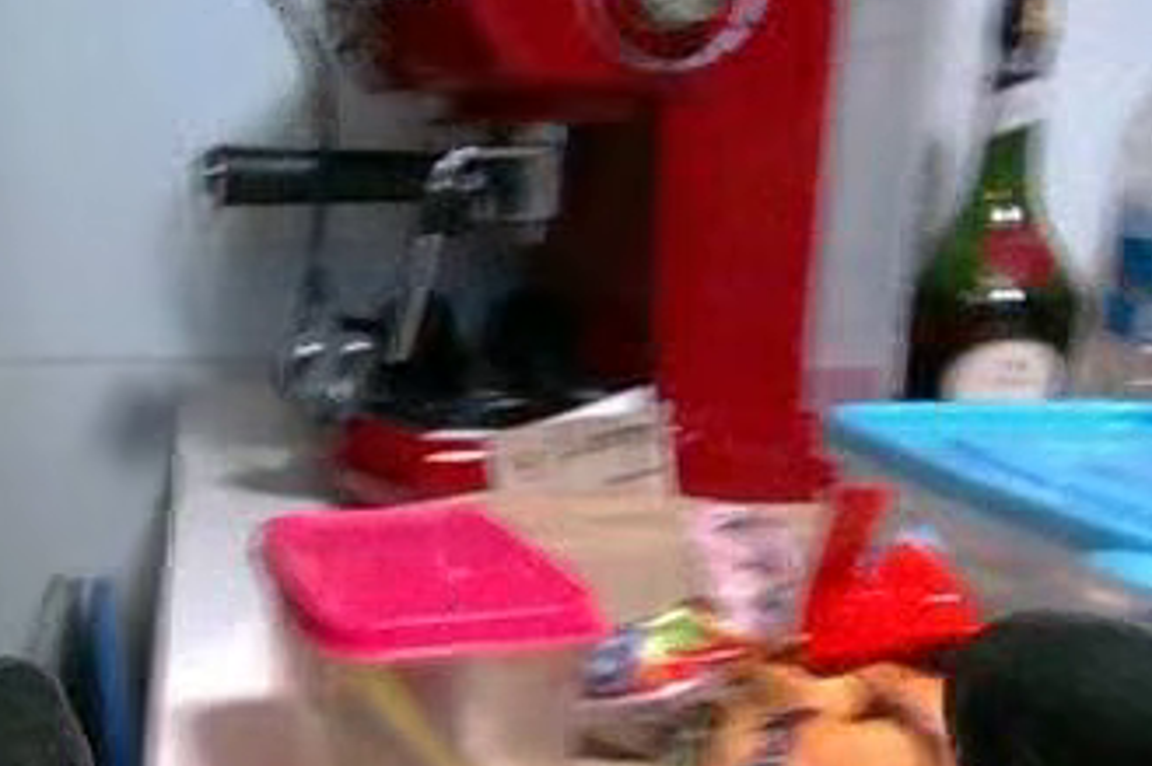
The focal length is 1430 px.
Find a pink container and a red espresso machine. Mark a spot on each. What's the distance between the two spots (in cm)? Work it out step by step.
Pink container: at (439, 634), depth ≈ 26.7 cm
Red espresso machine: at (663, 40), depth ≈ 53.8 cm
Gap in the image plane ≈ 23.1 cm
Depth gap = 53.8 − 26.7 = 27.1 cm
Total distance = √(gap in the image plane² + depth gap²) = √(23.1² + 27.1²) = 35.6 cm
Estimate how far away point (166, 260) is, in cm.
74.7
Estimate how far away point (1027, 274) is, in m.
0.70
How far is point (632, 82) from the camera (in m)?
0.54
